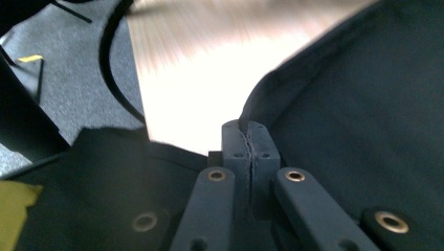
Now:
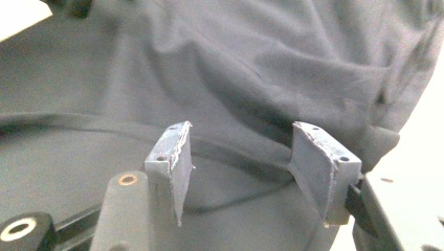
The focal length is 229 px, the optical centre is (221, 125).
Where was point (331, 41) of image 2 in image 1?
out of view
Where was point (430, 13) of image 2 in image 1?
out of view
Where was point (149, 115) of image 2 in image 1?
out of view
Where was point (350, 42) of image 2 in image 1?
out of view
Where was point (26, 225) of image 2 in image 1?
on the gripper
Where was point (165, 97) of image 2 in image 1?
out of view
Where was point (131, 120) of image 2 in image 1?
out of view
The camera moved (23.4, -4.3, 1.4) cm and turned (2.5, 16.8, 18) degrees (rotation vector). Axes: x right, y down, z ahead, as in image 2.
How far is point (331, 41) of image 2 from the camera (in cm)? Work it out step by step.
In image 1: out of view, so can't triangulate
Estimated depth ≈ 19.7 cm
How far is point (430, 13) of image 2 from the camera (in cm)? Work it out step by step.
In image 1: out of view, so can't triangulate
Estimated depth ≈ 20.4 cm
